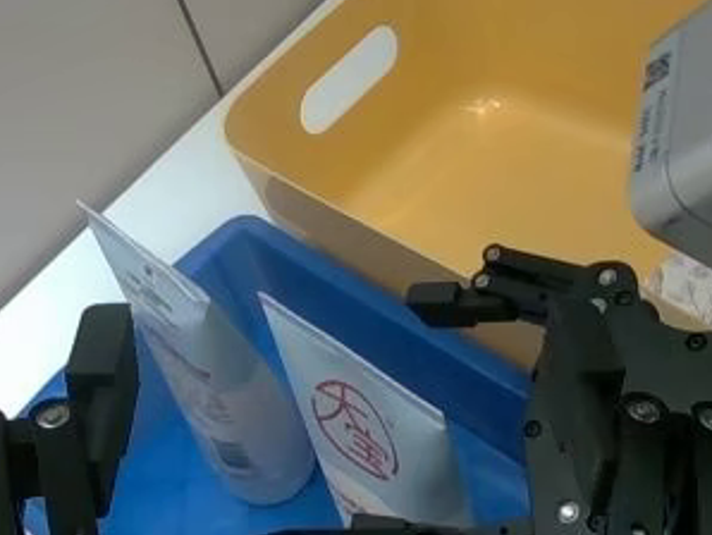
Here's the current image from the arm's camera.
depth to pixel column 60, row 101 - 22 inches
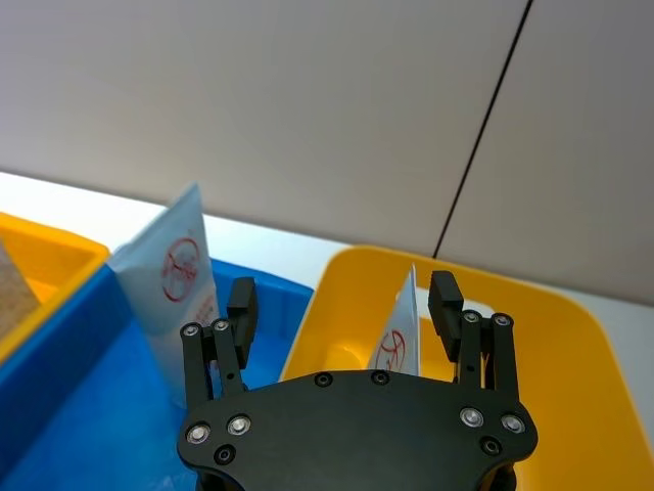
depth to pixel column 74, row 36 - 15 inches
